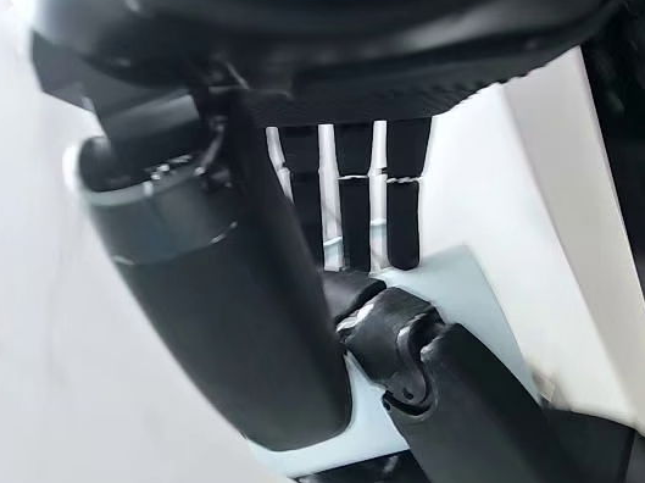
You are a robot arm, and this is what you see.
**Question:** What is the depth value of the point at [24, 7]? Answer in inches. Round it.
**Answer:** 2

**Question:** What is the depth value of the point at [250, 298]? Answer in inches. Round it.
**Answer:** 3

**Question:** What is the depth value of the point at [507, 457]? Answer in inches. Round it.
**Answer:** 4

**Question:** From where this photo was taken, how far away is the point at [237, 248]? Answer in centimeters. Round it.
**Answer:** 6

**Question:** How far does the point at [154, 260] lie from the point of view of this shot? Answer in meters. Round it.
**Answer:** 0.06

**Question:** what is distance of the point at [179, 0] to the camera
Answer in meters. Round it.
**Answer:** 0.04

